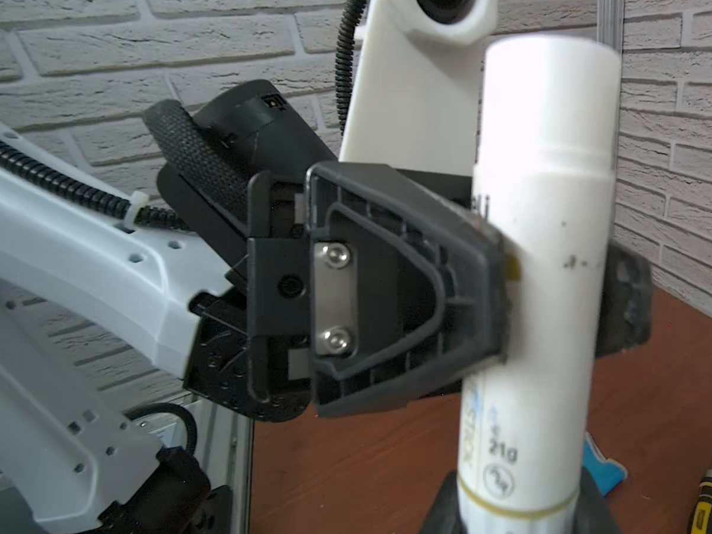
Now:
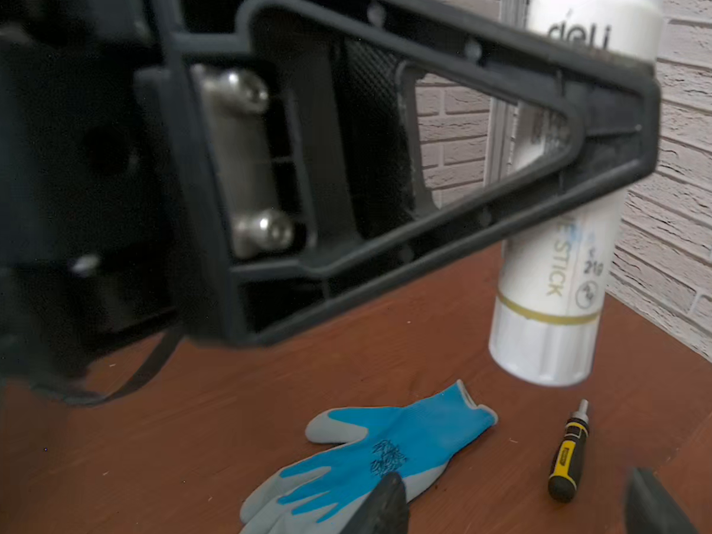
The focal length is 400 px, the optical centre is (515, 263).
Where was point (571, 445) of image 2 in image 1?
[707, 507]
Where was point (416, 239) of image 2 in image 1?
moved
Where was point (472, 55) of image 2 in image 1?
moved
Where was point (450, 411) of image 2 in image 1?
hidden
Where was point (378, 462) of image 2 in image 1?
hidden
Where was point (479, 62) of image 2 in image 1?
moved
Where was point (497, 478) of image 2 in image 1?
out of view
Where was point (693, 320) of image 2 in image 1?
out of view
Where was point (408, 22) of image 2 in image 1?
moved
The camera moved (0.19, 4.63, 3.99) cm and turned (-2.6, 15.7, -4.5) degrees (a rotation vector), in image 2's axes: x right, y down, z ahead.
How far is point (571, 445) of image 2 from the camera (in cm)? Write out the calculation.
In image 1: (707, 507)
Lens distortion: small, but non-square pixels can throw off triangulation
Estimated depth: about 39.6 cm
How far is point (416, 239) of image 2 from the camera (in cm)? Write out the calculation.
In image 1: it moved, so can't triangulate
Estimated depth: about 7.1 cm
